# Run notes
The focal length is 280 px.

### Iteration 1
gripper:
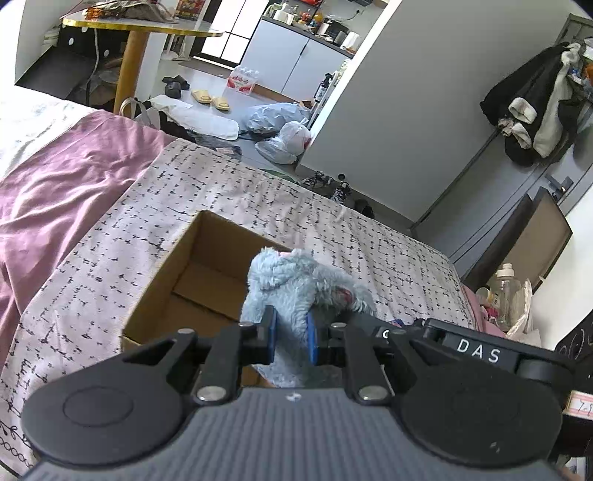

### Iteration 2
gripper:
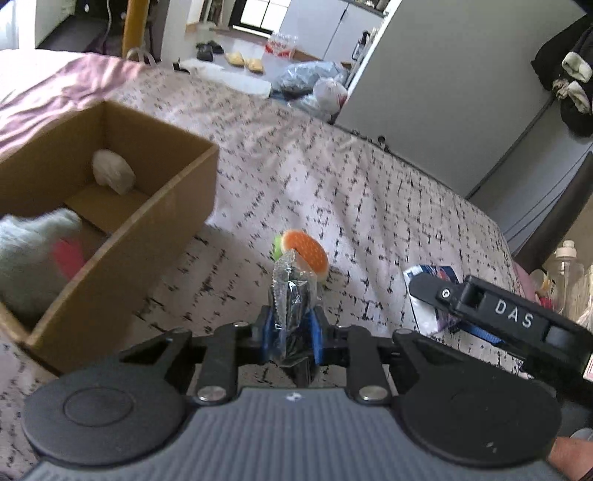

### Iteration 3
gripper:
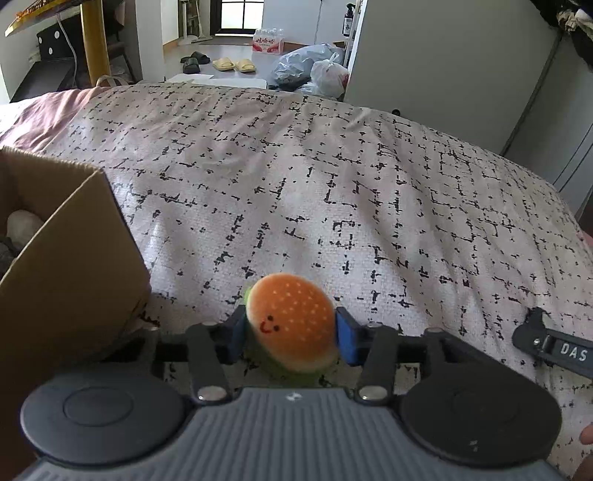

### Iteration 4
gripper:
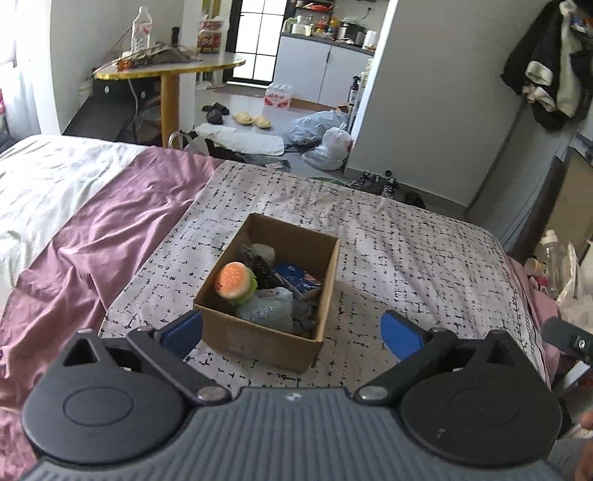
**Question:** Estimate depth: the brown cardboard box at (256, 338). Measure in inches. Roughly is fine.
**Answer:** About 11 in.

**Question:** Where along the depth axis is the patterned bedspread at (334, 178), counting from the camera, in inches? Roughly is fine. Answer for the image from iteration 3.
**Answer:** Roughly 9 in.

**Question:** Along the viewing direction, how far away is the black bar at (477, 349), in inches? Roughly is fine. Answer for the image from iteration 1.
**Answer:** 3 in from the camera.

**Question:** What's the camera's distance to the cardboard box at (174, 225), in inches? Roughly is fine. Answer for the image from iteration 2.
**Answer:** 7 in or so.

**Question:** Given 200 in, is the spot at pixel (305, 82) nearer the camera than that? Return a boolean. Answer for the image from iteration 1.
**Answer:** True

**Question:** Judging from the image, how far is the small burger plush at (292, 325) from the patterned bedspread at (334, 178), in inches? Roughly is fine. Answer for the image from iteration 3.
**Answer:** The distance is about 6 in.

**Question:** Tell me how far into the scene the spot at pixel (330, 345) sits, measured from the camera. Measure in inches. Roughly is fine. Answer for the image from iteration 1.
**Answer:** Close to 4 in.

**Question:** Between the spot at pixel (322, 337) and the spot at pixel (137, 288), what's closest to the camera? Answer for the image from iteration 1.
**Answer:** The spot at pixel (322, 337), it seems.

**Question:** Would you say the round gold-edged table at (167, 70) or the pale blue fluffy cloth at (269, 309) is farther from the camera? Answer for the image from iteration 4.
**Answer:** The farther one is the round gold-edged table.

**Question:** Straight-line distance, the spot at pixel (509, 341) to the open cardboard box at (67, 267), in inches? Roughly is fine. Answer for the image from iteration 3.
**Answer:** Looks like 11 in.

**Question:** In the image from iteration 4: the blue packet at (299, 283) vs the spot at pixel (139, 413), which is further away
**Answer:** The blue packet at (299, 283) is the more distant one.

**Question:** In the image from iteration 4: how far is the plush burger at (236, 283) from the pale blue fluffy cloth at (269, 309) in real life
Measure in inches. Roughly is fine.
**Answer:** That's roughly 2 in.

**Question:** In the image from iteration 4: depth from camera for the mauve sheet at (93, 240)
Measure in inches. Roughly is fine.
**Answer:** Somewhere near 17 in.

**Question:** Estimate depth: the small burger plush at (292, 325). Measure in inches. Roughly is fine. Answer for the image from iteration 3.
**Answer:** I'd say 5 in.

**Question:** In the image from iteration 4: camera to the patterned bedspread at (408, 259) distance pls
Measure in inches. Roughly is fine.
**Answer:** Close to 22 in.

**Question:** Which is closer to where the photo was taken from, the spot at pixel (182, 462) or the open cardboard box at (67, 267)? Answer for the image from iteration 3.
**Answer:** The spot at pixel (182, 462) sits closer.

